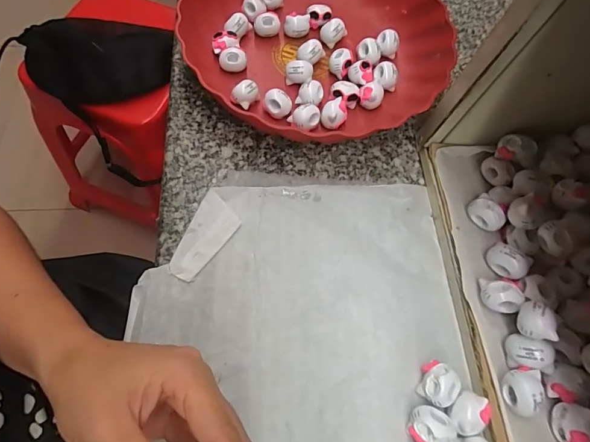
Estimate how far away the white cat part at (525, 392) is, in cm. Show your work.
Endpoints: (523, 367), (523, 417)
True size: about 3.0 cm
Size in pixels = 417 - 367 = 50 px
Focal length: about 390 px
Depth = focal length * true size / size in pixels = 390 * 3.0 / 50 = 23.4 cm
